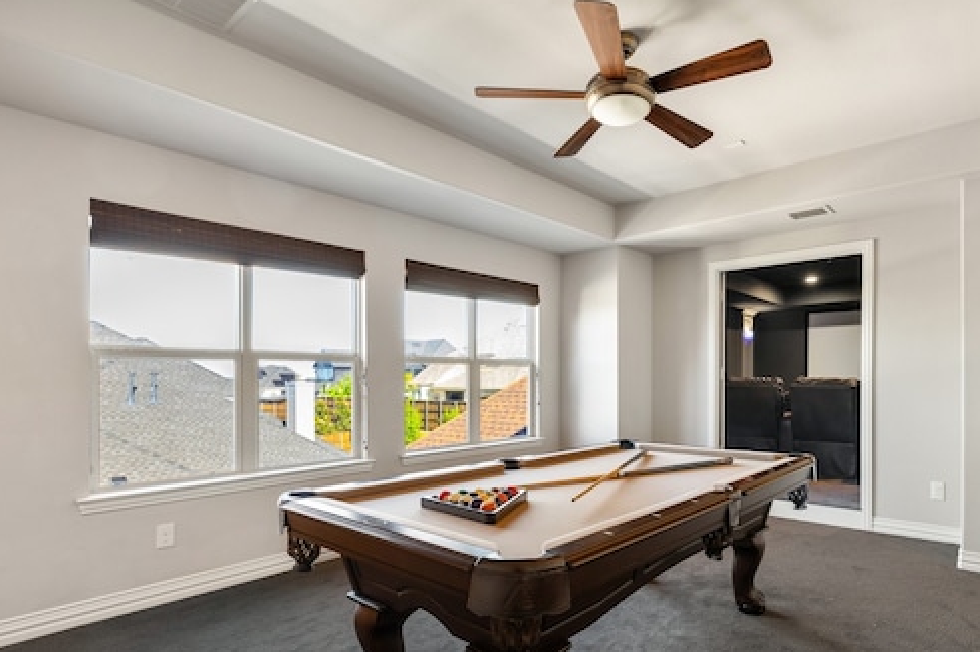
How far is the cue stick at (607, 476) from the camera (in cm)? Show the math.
Endpoints: (573, 502), (646, 450)
True size ≈ 38.7 cm
Apparent size = √((646 − 573)² + (502 − 450)²) = 90 px
Focal length ≈ 550 px
Depth = focal length × true size ÷ apparent size = 550 × 38.7 ÷ 90 = 236.5 cm
